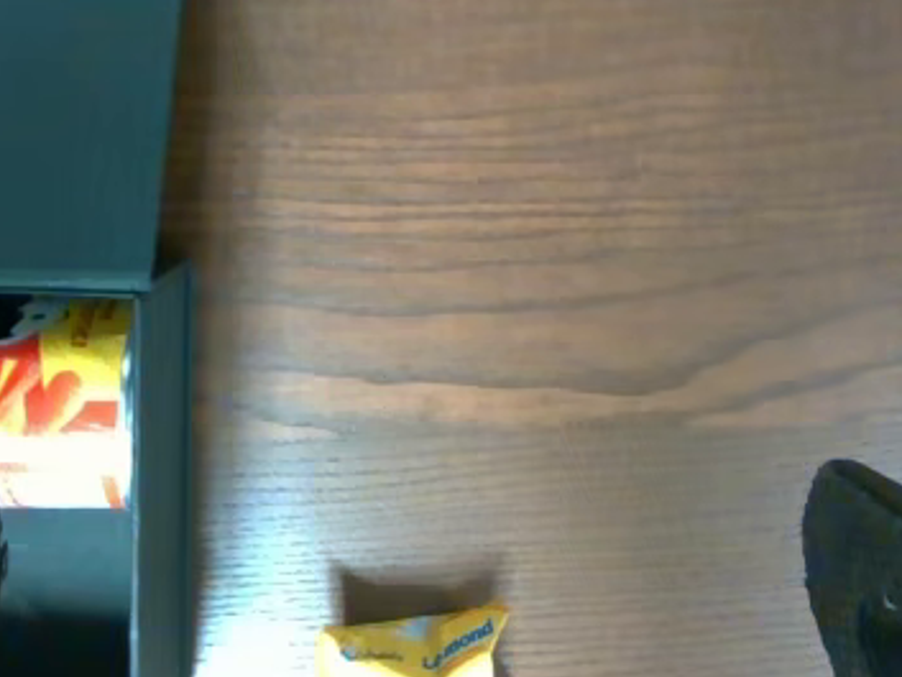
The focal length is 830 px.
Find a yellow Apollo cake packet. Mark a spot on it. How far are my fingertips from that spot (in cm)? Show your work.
Where the fingertips would meet: at (386, 528), depth ≈ 9.5 cm
Yellow Apollo cake packet: at (422, 650), depth ≈ 30.4 cm
Forward = object depth − fingertip depth = 30.4 − 9.5 = 20.9 cm
Right of the fingertips ≈ 1.3 cm
Down from the fingertips ≈ 12.3 cm
Total distance = √(forward² + right² + down²) = √(20.9² + 1.3² + 12.3²) = 24.3 cm
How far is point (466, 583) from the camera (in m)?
0.33
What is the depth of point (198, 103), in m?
0.30
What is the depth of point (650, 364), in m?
0.32
